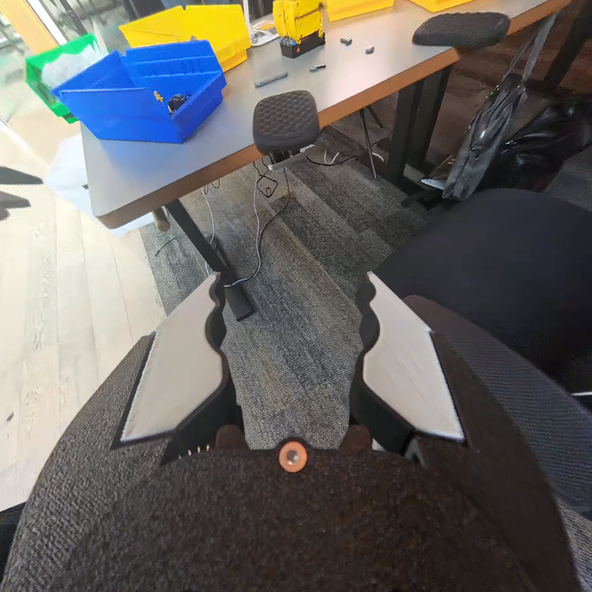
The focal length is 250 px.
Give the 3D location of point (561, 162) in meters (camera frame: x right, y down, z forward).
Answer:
(0.966, -0.484, 0.902)

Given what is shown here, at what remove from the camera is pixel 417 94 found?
39.12 inches

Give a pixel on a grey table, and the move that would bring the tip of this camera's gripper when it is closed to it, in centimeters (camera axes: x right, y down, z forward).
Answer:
(154, 166), offset (-28.5, -24.5, 34.6)

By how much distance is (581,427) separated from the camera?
23.6cm

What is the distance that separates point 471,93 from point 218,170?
6.874 feet

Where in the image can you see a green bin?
[47,63]

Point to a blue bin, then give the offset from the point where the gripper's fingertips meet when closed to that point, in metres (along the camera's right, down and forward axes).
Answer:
(137, 92), offset (-0.283, -0.349, 0.292)

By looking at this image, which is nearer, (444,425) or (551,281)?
(444,425)

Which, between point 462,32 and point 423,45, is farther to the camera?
point 423,45

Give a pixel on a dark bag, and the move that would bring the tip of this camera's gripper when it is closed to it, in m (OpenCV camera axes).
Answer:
[487, 134], offset (0.672, -0.552, 0.721)

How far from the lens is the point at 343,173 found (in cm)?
147.6

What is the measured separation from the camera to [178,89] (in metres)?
0.623

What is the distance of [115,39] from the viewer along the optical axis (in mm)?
3641

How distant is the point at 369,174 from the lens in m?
1.426

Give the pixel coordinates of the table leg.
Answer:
(211, 243)

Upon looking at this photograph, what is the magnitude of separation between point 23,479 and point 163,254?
1.027 meters

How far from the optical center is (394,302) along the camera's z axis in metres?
0.106

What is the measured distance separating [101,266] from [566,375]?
182.9 centimetres

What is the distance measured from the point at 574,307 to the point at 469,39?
58.4cm

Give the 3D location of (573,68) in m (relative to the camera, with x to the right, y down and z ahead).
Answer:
(1.731, -1.419, 1.552)

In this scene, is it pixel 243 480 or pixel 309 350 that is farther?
pixel 309 350

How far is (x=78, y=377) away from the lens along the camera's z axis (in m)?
1.058
